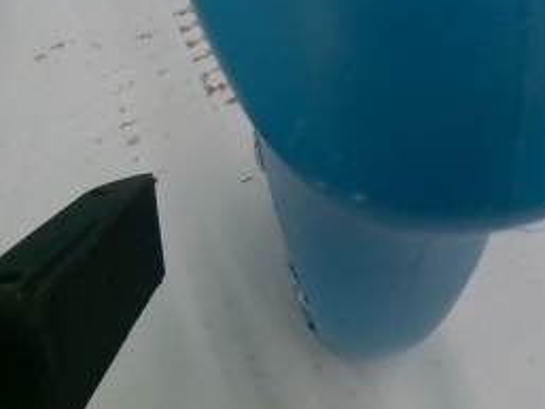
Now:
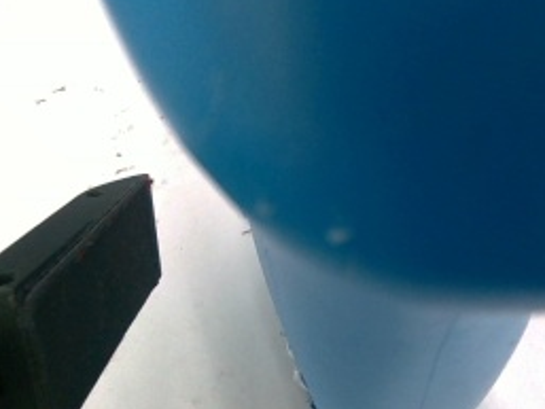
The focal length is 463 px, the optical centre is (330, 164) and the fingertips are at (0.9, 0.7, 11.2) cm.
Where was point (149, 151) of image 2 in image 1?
[151, 106]
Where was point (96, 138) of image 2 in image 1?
[97, 94]
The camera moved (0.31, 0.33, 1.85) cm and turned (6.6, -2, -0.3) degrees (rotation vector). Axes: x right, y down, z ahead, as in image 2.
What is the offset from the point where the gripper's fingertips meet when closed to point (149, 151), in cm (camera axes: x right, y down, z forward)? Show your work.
Match in image 1: (151, 106)
Lens distortion: small
With the camera's turn undone = (151, 106) rotated by (-6.6, 2, 0.3) degrees = (171, 159)
Parallax in x = 171 − 149 = 22 px
Pixels from centre = 171 − 330 = -159 px
Depth = (focal length × move right − pixels from centre × move ahead) / parallax = (463 × 0.31 − (-159) × 1.85) / 22 = (143.53 − (-294.15)) / 22 = 437.68 / 22 = 19.9 cm
Right of the camera = (x − centre x) × depth / focal length = (149 − 330) × 19.9 / 463 = -7.8 cm
Down from the camera = (y − centre y) × depth / focal length = (151 − 164) × 19.9 / 463 = -0.6 cm
Offset = (right, down, depth) − fingertips = (-7.8, -0.6, 19.9) − (0.9, 0.7, 11.2) = (-8.7, -1.3, 8.7) cm
Is that point where the fingertips would close? no
